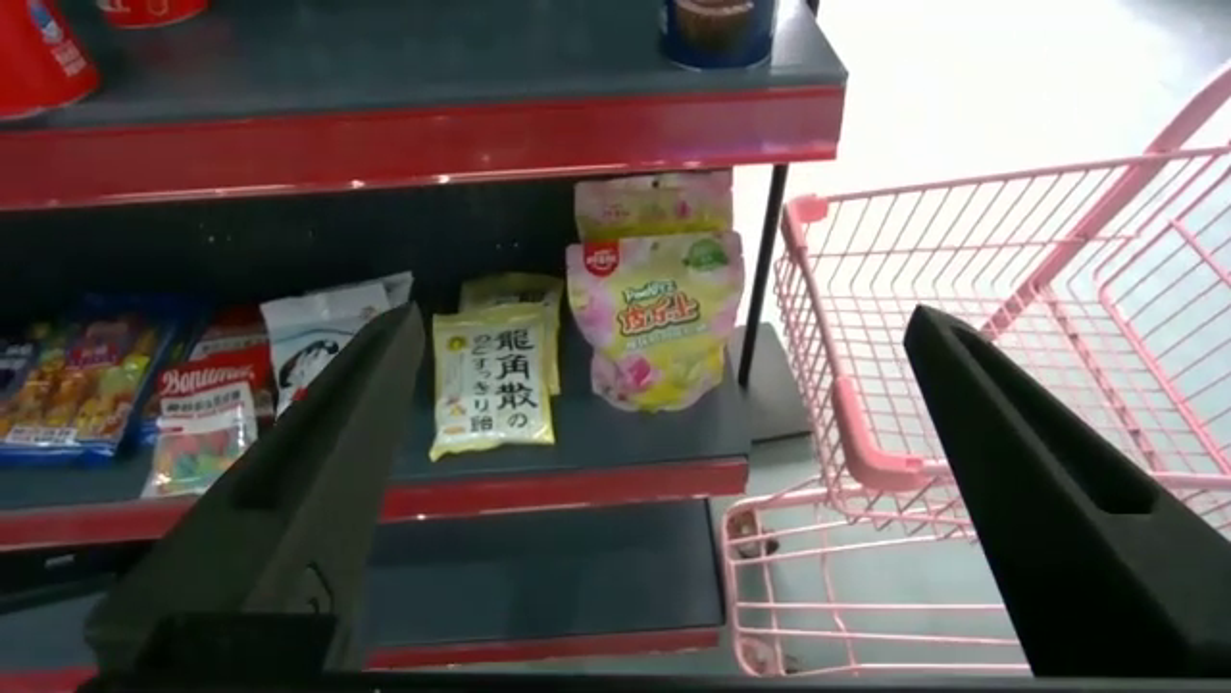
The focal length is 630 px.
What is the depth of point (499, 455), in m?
0.68
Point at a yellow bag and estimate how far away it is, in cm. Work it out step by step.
Location: (489, 376)
Endpoints: (436, 385), (544, 378)
Span in pixels = √((544 − 436)² + (385 − 378)²) = 108 px
Real span ≈ 12.2 cm
Distance = focal length × real span ÷ span in pixels = 630 × 12.2 ÷ 108 = 71.2 cm
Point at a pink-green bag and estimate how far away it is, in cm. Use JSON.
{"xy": [654, 307], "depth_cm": 62.2}
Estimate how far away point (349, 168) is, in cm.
34.1
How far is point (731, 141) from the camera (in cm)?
34.4
